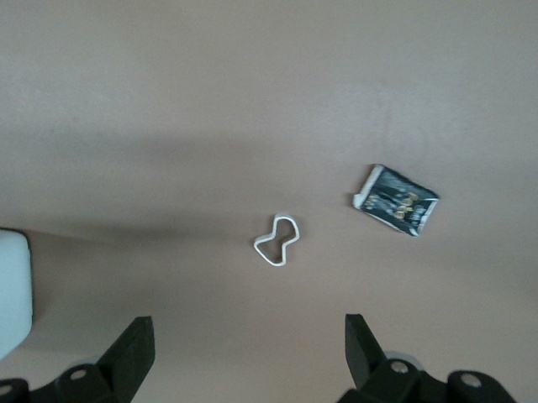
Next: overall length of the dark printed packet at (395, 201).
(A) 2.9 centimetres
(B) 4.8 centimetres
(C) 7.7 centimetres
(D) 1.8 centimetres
C
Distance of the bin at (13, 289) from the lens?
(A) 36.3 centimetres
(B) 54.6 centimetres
A
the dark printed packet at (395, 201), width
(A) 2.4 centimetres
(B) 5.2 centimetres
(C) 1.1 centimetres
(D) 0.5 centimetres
B
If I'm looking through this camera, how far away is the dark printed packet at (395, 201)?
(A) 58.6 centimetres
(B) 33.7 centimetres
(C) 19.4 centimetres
B
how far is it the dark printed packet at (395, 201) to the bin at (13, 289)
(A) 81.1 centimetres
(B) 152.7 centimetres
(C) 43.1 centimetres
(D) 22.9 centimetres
C
